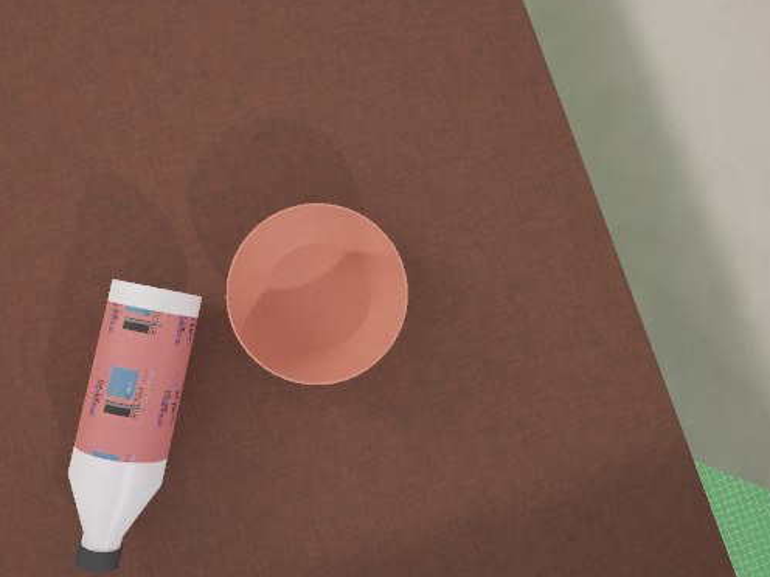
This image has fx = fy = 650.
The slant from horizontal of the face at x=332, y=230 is 59°.
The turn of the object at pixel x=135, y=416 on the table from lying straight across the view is 79°.
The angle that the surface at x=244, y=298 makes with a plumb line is 26°.
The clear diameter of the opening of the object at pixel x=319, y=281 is 12.2 cm.
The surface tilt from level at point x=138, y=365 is 13°.
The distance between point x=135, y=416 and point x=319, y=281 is 16.1 cm.
